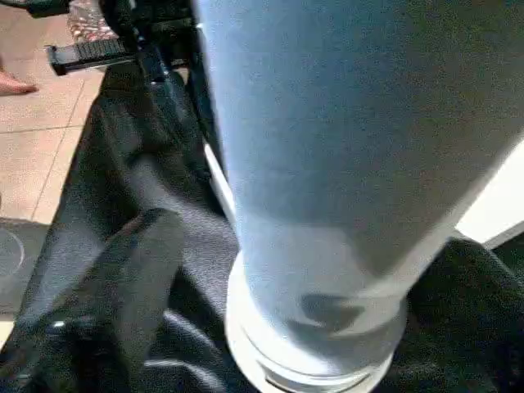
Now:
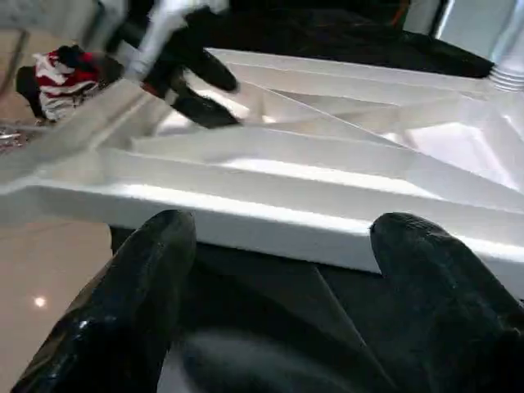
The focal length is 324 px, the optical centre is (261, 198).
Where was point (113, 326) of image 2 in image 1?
on the gripper
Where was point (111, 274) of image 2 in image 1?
on the gripper
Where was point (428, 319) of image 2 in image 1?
on the gripper
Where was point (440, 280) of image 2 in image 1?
on the gripper
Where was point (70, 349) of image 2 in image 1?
on the gripper
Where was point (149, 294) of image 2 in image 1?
on the gripper
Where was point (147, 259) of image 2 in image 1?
on the gripper
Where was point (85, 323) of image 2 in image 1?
on the gripper
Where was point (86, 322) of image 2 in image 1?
on the gripper
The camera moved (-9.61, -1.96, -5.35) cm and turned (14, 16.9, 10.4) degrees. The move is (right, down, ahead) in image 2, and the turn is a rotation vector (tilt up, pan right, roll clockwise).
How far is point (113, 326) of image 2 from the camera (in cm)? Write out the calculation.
Same point in image 1: it moves with the camera, so can't triangulate
Estimated depth ≈ 6.1 cm
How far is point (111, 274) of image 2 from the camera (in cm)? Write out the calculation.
Same point in image 1: it moves with the camera, so can't triangulate
Estimated depth ≈ 7.0 cm
